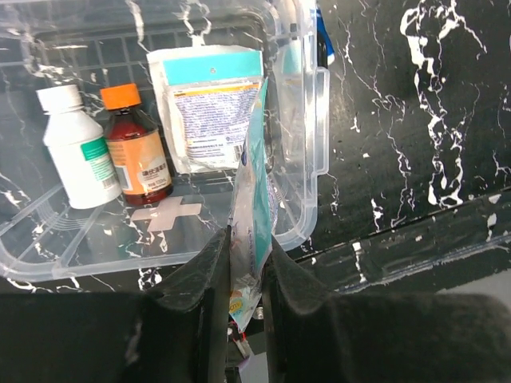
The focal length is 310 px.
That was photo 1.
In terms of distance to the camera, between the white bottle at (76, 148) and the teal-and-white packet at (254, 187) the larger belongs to the white bottle.
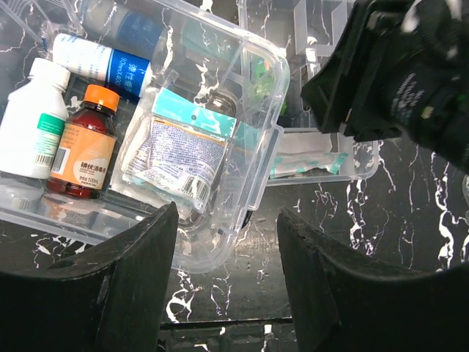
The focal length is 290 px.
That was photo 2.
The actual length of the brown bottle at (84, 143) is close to 0.098 metres.
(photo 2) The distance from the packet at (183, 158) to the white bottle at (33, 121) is 0.125 metres.
